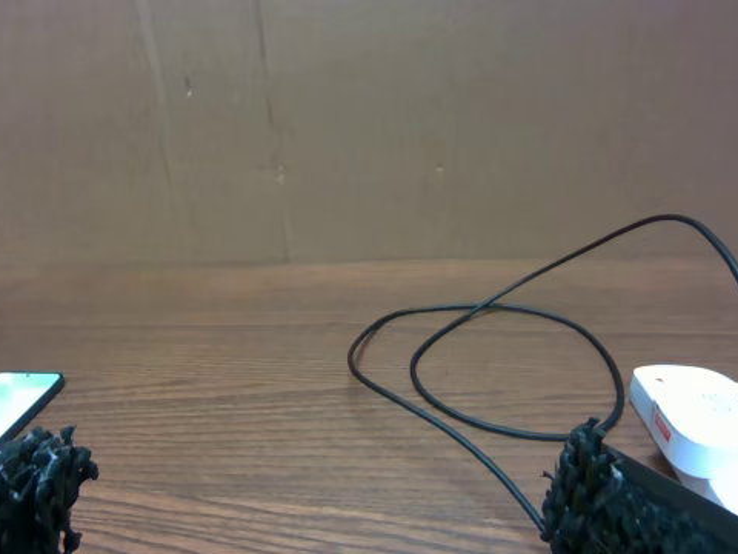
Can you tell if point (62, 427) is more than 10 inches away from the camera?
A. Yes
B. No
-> A.
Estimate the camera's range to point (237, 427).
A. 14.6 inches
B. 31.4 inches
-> A.
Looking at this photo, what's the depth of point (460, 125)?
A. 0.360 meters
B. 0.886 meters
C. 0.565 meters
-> C.
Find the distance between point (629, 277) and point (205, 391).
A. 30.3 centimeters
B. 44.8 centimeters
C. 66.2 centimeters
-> B.
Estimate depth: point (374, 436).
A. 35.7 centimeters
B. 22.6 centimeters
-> A.
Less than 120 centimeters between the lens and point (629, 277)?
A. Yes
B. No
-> A.
